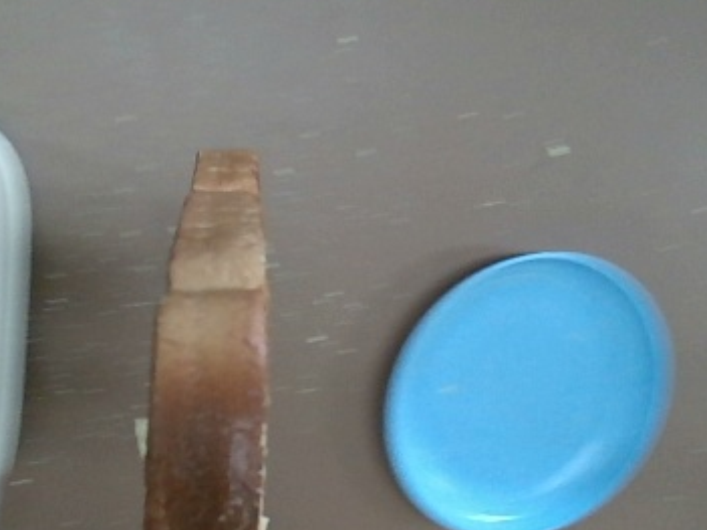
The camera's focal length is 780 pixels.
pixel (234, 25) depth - 44 centimetres.
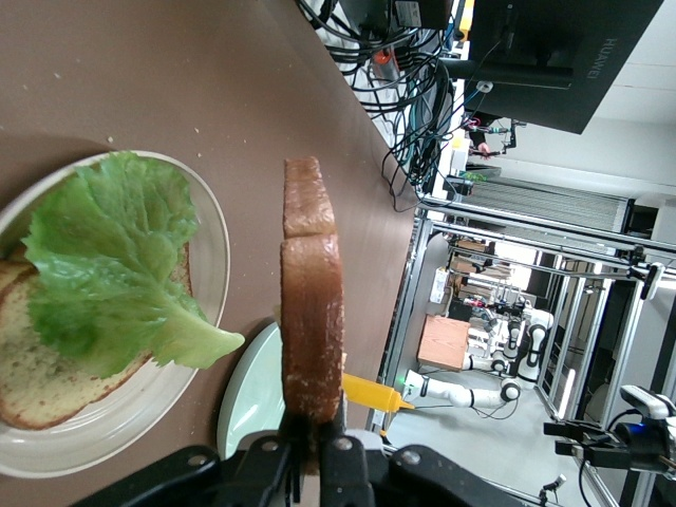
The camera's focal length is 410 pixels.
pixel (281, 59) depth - 40 centimetres.
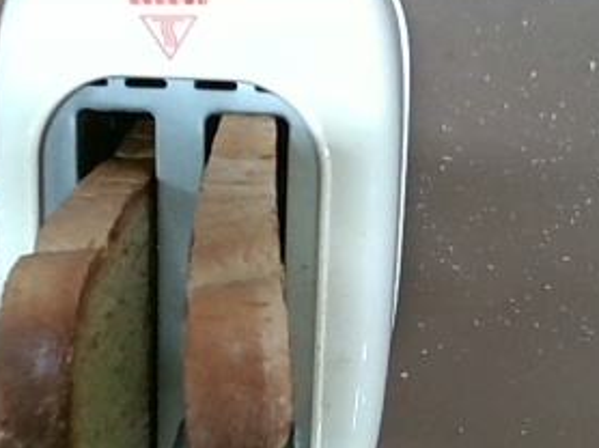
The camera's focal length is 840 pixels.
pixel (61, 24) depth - 24 centimetres.
